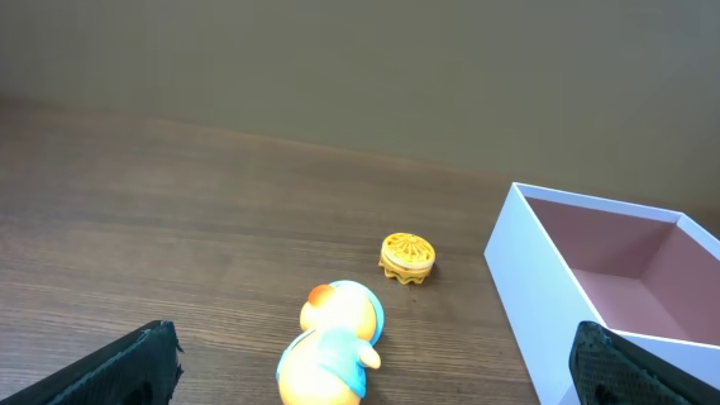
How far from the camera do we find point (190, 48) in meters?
0.56

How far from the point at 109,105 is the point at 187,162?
0.20 meters

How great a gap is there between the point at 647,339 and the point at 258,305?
26.5cm

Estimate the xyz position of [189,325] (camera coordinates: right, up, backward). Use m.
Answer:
(-0.123, -0.089, -0.301)

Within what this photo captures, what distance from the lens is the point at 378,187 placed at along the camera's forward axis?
1.753 feet

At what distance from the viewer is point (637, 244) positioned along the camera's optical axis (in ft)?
1.39

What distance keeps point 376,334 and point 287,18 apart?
1.404ft

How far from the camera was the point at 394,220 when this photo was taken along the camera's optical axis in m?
0.47

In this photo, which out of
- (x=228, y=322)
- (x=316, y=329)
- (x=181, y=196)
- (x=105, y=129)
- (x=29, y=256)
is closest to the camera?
(x=316, y=329)

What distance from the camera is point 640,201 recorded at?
65.3cm

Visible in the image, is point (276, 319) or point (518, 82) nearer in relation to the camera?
point (276, 319)

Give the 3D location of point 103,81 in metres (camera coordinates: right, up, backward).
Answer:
(-0.359, 0.169, -0.582)

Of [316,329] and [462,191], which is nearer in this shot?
[316,329]

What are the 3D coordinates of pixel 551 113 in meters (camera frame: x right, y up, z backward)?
(0.284, 0.133, -0.596)

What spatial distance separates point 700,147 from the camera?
0.62 metres

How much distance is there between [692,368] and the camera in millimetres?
238

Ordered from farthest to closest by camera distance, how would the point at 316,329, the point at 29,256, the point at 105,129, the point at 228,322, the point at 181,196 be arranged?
the point at 105,129 > the point at 181,196 > the point at 29,256 > the point at 228,322 > the point at 316,329

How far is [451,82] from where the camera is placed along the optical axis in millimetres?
575

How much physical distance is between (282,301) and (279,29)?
375mm

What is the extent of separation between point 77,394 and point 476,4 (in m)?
0.57

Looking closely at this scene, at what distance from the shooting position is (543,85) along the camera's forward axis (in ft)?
1.89

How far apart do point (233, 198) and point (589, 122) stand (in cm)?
51.9

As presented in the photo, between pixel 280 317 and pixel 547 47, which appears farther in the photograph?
pixel 547 47
